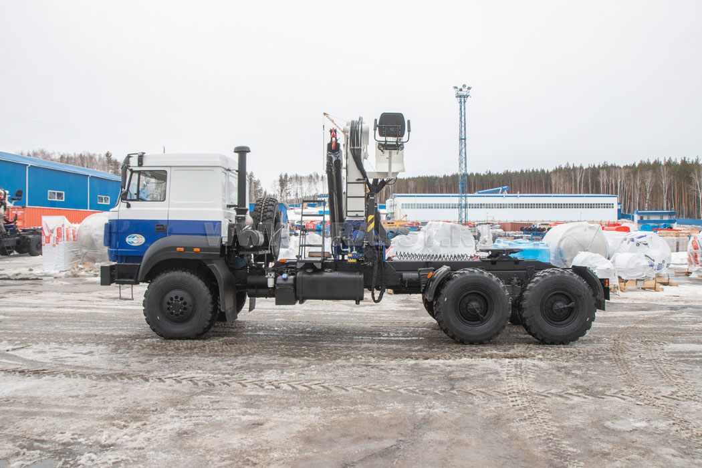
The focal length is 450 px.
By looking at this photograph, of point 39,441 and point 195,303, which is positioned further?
point 195,303

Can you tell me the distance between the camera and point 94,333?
8.06 m

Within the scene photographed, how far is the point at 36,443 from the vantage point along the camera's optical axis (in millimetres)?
4020

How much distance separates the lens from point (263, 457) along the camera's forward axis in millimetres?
3811

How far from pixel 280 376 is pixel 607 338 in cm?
579

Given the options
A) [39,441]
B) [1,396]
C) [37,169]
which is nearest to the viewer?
[39,441]

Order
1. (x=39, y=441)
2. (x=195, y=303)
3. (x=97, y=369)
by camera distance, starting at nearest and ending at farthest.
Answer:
(x=39, y=441) → (x=97, y=369) → (x=195, y=303)

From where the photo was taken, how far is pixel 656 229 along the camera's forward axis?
149 ft

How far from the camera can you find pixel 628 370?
6.08m

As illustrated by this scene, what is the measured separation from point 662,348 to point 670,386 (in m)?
2.02

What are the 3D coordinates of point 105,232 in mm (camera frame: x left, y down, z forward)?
(4221, -17, 7660)

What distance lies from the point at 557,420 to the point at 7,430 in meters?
5.41

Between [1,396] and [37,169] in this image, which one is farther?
[37,169]

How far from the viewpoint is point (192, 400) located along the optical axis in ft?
16.5

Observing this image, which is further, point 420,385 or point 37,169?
point 37,169

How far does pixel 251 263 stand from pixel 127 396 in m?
3.50

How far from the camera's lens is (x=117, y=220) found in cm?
770

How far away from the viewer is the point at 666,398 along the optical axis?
5117mm

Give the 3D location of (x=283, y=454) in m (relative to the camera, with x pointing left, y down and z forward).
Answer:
(0.58, 1.91, 3.87)

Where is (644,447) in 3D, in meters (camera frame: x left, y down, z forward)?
(-2.63, 1.91, 3.99)

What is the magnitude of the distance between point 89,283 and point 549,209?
244 ft

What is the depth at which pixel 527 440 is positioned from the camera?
4117 mm

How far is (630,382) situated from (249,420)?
4.67 metres
